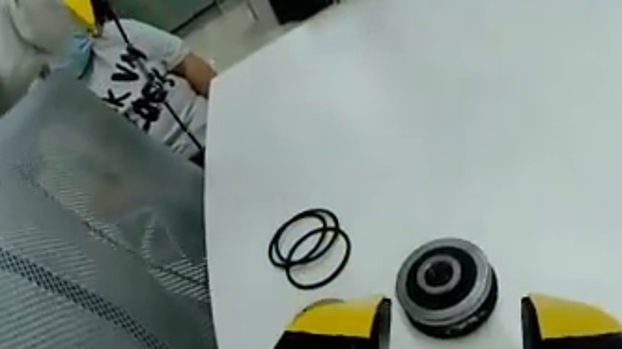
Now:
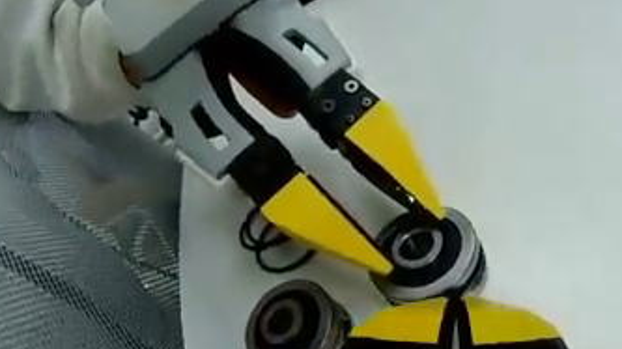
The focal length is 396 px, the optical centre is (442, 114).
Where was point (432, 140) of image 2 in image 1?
[448, 168]
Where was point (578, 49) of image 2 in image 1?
[584, 81]
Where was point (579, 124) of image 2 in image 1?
[583, 158]
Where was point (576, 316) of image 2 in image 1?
hidden
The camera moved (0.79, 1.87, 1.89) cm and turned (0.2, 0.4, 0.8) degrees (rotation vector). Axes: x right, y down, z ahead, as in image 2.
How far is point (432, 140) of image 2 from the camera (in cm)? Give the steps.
Same point in image 1: (448, 168)
Lens distortion: small
With the camera's turn undone = (448, 168) rotated by (-0.2, -0.4, -0.8) degrees = (446, 169)
Disparity in y = 169 - 140 = 29 px
Pixels from centre = 169 - 114 = 55 px
Depth = (focal length * move down - pixels from centre * move ahead) / disparity = (396 * 1.87 - 55 * 1.89) / 29 = (740.52 - 103.95) / 29 = 636.57 / 29 = 22.0 cm
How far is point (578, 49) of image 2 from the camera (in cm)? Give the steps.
Same point in image 1: (584, 81)
Lens distortion: too large to triangulate
Depth by eye ≈ 24.3 cm
